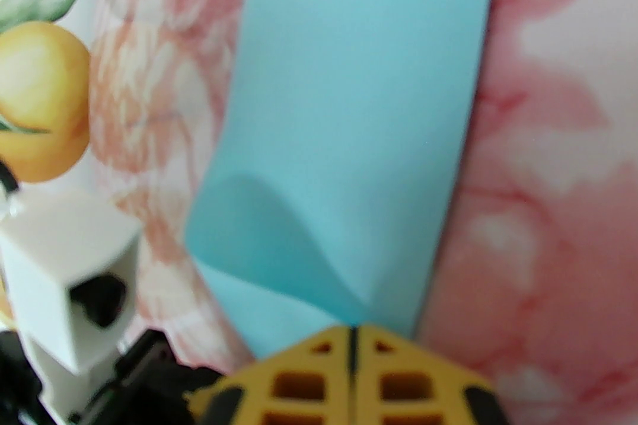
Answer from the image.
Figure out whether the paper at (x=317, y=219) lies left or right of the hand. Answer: Left
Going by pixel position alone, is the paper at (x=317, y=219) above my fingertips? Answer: Yes
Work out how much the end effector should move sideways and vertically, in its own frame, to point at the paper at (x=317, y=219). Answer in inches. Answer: 0.5 inches left; 0.9 inches up
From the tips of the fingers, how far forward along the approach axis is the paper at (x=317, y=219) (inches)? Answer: 1.1 inches
